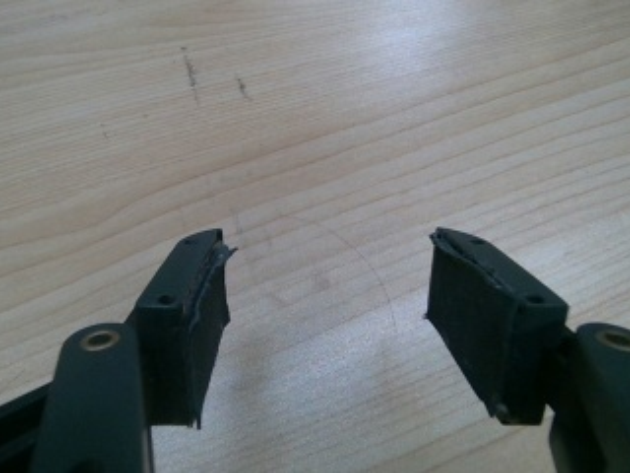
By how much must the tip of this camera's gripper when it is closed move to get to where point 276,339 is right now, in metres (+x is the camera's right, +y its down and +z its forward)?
(-0.014, 0.031, 0.024)

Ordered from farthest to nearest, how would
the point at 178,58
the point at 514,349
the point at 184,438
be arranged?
the point at 178,58 → the point at 184,438 → the point at 514,349

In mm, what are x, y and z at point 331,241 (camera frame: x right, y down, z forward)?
(6, 2, 154)

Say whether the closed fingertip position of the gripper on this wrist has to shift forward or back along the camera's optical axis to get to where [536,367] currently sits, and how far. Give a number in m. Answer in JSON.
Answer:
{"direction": "back", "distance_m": 0.039}

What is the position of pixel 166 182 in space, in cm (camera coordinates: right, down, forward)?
(-5.9, -2.2, 16.6)

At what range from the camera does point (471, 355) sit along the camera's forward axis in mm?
85

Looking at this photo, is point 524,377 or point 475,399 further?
point 475,399

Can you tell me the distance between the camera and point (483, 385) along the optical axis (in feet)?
0.266

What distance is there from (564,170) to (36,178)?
21.0 centimetres

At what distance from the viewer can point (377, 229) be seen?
15.7 centimetres

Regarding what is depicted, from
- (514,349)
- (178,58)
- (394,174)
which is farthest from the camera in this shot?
(178,58)

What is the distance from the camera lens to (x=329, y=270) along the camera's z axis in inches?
5.85

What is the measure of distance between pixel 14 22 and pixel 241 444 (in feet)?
0.794

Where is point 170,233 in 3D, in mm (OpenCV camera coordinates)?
(-54, -1, 155)

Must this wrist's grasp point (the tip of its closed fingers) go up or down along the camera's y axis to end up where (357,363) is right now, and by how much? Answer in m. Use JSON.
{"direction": "down", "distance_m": 0.037}

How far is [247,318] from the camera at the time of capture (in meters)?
0.139

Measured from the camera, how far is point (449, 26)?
215mm

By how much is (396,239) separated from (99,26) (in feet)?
0.619

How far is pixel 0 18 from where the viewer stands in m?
0.217

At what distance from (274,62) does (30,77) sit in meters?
0.118

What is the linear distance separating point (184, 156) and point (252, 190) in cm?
3.4

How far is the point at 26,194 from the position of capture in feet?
0.531

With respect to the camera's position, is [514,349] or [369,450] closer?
[514,349]

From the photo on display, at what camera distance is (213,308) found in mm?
91

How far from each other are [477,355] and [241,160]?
120 mm

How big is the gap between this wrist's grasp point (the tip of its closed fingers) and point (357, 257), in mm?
42

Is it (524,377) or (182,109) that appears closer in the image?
(524,377)
